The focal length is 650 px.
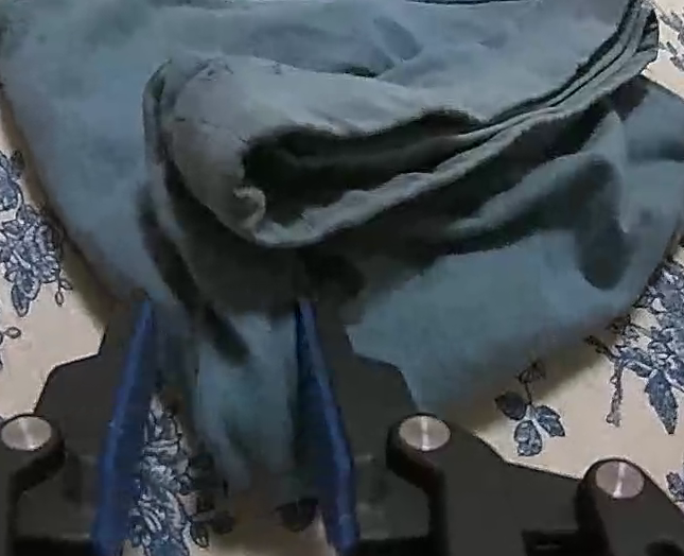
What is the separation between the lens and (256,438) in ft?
0.398

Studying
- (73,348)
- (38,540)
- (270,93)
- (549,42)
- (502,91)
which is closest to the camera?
(38,540)

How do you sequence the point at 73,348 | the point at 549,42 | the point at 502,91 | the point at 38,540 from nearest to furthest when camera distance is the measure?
the point at 38,540 < the point at 73,348 < the point at 502,91 < the point at 549,42

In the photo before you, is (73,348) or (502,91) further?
(502,91)

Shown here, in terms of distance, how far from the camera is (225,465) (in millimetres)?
123

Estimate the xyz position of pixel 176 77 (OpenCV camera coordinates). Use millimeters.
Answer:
(-34, -41, 127)

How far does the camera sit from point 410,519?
74 mm

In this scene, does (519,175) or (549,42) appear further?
(549,42)

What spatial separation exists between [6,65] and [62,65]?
0.062ft

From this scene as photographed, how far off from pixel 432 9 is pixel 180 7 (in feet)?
0.300

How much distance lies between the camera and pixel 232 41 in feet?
0.605

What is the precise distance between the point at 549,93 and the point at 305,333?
0.106m

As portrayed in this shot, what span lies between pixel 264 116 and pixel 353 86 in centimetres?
2.8

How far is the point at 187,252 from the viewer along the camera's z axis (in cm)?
12.6

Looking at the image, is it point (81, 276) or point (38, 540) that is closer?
point (38, 540)

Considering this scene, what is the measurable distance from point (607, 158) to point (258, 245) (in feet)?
0.327

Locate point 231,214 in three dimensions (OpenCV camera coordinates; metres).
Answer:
(-0.020, -0.012, 0.119)

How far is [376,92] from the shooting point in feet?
0.449

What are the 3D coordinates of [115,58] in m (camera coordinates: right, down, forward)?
(-0.062, -0.060, 0.164)

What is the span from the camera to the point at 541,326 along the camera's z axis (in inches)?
5.96

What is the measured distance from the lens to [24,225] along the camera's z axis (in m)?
0.155

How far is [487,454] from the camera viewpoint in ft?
0.262
